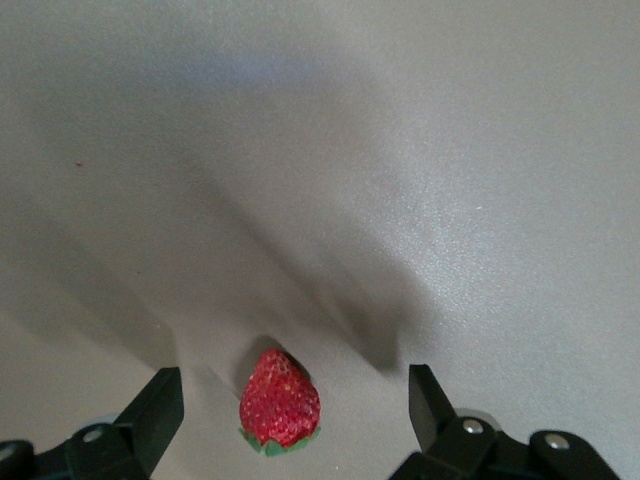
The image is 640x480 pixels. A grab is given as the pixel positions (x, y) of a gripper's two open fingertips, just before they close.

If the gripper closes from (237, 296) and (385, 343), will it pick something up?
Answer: No

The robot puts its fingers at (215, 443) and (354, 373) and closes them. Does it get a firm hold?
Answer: Yes

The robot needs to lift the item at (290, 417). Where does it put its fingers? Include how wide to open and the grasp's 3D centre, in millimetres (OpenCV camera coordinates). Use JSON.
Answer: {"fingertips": [[217, 383], [347, 400]], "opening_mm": 52, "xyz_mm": [-16, 60, 154]}

